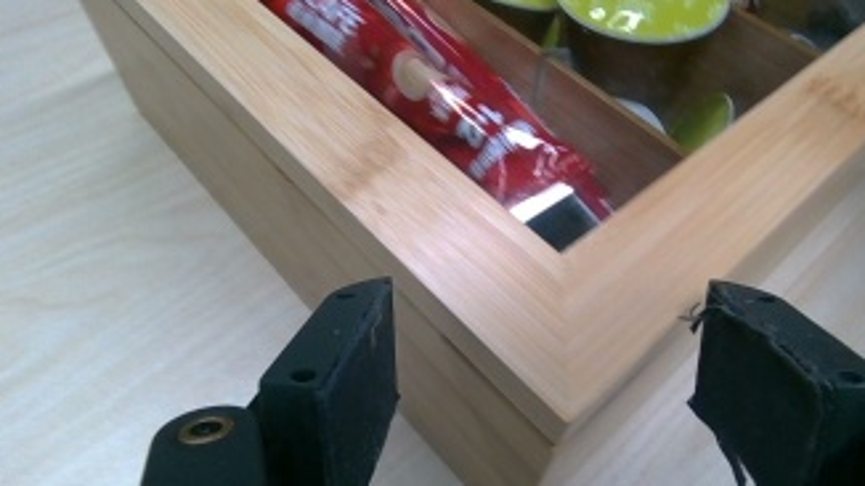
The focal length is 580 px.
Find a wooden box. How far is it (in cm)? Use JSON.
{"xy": [534, 322], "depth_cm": 10.1}
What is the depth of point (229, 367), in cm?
18.2
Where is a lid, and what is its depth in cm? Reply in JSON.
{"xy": [659, 9], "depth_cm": 16.9}
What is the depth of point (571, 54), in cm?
18.2
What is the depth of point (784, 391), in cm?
7.6
